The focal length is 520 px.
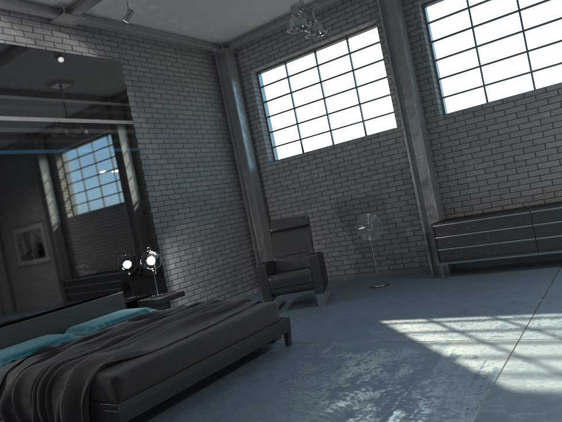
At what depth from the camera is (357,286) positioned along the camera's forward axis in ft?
23.0

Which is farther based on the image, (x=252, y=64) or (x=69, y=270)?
(x=252, y=64)

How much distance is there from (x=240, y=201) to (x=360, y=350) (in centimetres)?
460

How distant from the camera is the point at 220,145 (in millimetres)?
8184

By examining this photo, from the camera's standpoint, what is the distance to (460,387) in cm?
301

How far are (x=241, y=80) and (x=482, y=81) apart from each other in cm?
373

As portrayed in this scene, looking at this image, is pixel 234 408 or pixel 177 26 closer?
pixel 234 408

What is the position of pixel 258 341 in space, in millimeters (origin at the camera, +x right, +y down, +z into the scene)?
(-188, 1078, 4264)

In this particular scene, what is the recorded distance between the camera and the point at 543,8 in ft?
20.0

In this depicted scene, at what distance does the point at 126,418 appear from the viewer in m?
3.14

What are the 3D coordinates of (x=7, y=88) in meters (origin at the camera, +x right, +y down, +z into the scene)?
(-2.84, -1.27, 5.33)

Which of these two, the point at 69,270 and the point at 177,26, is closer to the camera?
the point at 69,270

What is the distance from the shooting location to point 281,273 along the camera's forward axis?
6255 millimetres

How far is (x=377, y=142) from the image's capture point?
724cm

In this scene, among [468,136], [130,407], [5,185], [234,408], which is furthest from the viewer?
[468,136]

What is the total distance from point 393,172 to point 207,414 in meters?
4.68

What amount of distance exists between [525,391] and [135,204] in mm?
4924

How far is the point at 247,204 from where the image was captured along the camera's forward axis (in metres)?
8.32

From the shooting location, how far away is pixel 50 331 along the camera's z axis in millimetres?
5130

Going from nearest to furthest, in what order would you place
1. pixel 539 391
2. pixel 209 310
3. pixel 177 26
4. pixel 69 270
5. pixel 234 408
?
pixel 539 391 → pixel 234 408 → pixel 209 310 → pixel 69 270 → pixel 177 26

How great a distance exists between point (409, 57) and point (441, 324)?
3.72 m

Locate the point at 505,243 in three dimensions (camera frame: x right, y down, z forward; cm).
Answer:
(257, 37, 594)

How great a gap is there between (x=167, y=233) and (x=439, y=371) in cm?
452
